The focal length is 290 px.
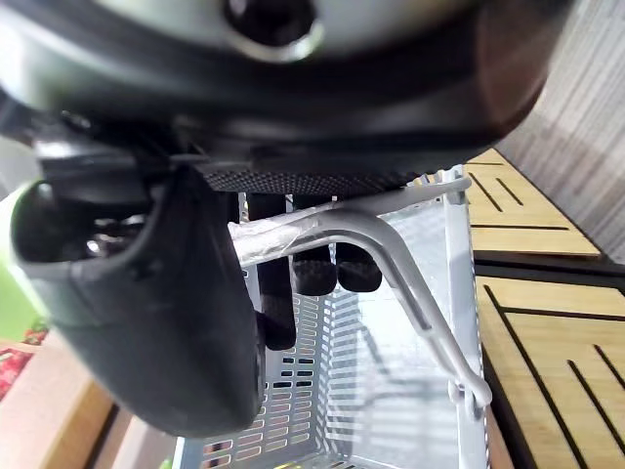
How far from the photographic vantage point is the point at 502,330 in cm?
53.5

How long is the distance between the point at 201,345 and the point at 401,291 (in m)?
0.066

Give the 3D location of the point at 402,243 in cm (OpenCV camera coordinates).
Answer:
(2.7, 0.1, 9.6)

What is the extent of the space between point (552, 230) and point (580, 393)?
45.1 centimetres

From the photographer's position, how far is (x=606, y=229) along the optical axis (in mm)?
765

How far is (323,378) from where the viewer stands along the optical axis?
39.2cm

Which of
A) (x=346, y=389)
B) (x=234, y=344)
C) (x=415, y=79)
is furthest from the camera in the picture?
(x=346, y=389)

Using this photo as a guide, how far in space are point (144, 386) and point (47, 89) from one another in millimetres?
61

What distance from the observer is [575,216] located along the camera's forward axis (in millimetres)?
845

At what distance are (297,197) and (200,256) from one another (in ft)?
0.155

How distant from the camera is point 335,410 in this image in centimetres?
38.6

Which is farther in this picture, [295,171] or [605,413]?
[605,413]

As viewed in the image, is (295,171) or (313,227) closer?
(295,171)

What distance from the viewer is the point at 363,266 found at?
0.117m

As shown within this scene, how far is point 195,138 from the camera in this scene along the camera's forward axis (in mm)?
53

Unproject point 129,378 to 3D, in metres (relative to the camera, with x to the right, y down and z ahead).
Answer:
(-0.041, 0.030, 0.065)

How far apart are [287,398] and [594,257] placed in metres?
0.797

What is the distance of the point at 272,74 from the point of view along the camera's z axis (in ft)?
0.149

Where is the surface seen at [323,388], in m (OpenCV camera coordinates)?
(0.007, 0.198, 0.393)

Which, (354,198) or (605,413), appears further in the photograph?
(605,413)

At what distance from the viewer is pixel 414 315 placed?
0.109 m

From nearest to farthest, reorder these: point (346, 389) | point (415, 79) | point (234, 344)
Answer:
point (415, 79) → point (234, 344) → point (346, 389)

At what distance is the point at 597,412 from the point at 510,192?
60.2 centimetres
